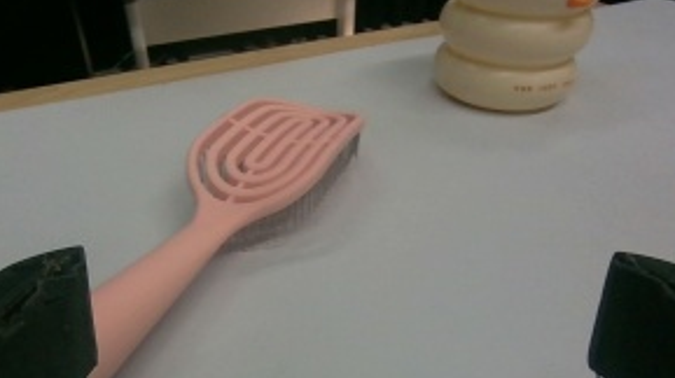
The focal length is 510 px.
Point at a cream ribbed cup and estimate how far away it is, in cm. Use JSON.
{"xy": [515, 33], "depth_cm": 32.7}
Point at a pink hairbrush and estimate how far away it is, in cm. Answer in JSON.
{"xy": [241, 199], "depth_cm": 24.1}
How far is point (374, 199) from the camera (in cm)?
28.3
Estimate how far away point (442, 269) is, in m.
0.238
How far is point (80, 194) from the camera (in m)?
0.293
